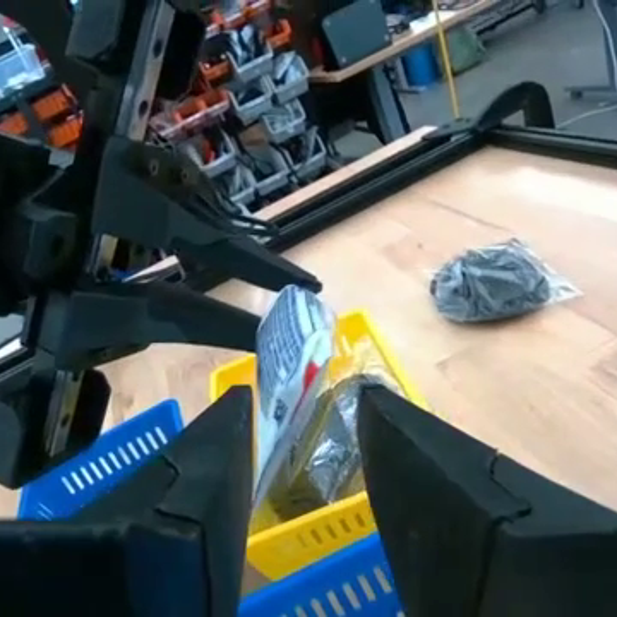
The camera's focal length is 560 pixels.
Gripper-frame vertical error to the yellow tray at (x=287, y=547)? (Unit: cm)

down by 12.9 cm

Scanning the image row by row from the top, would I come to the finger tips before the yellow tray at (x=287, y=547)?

yes

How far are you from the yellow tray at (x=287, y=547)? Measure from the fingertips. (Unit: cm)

approx 16.3 cm

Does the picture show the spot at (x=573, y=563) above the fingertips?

no

